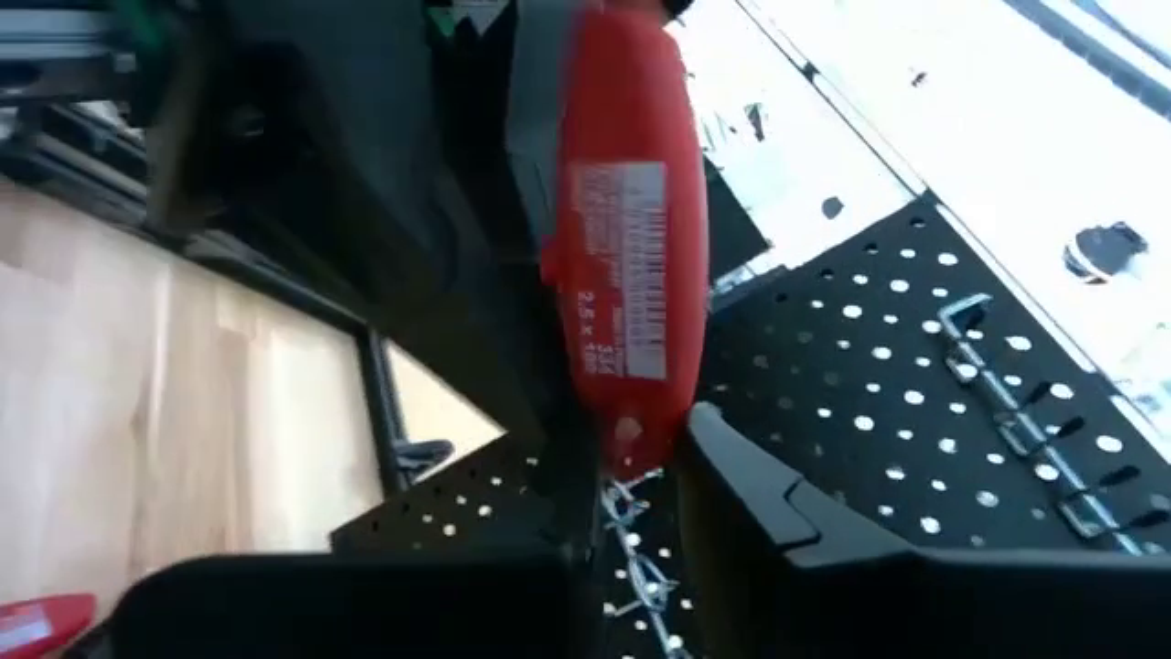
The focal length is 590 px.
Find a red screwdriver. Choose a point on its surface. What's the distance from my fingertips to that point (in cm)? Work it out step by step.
Where the fingertips would meet: pixel (651, 433), depth ≈ 10.9 cm
Red screwdriver: pixel (630, 218), depth ≈ 8.8 cm
Forward = object depth - fingertip depth = 8.8 - 10.9 = -2.1 cm
Right of the fingertips ≈ -0.5 cm
Down from the fingertips ≈ -3.5 cm
Straight-line distance = sqrt(forward^2 + right^2 + down^2) = sqrt((-2.1)^2 + (-0.5)^2 + (-3.5)^2) = 4.1 cm
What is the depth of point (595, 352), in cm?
9.6
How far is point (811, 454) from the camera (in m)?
0.292
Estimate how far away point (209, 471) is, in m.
0.345
